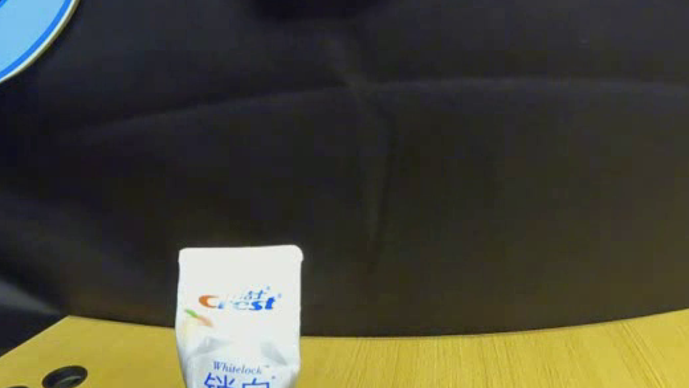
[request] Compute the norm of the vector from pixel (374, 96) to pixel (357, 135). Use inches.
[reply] 1.3 in
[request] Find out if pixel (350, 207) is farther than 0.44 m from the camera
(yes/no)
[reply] No
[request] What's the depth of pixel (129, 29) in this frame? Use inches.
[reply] 10.2 in
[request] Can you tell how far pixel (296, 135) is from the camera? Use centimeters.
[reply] 29.0 cm
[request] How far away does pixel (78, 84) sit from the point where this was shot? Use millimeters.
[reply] 281 mm
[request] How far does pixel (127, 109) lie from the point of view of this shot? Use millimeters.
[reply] 290 mm
